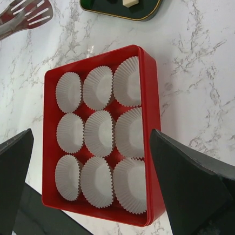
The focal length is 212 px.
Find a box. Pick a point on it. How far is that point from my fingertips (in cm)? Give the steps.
Where the fingertips would meet: pixel (90, 135), depth ≈ 14.9 cm
Box: pixel (154, 116), depth ≈ 30.5 cm
Ahead = object depth − fingertip depth = 30.5 − 14.9 = 15.6 cm
Right of the fingertips ≈ 9.1 cm
Down from the fingertips ≈ -0.5 cm
Total distance = √(ahead² + right² + down²) = √(15.6² + 9.1² + (-0.5)²) = 18.1 cm
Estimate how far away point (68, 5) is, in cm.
49.4
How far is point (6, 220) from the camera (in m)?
0.10
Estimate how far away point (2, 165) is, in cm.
10.1
